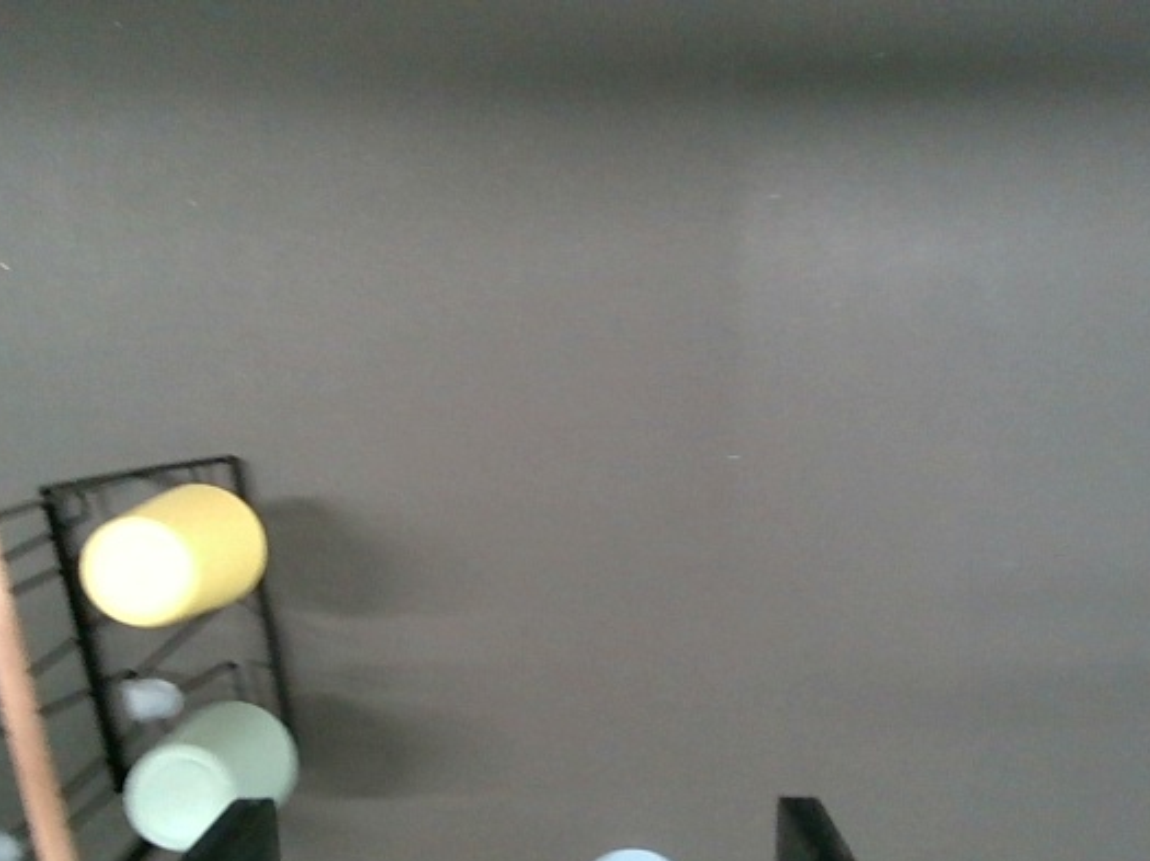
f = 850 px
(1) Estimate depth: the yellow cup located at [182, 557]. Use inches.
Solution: The distance from the camera to the yellow cup located at [182, 557] is 17.9 inches.
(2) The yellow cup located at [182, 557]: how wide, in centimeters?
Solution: To fit around the yellow cup located at [182, 557], the fingers should spread 6.9 centimeters.
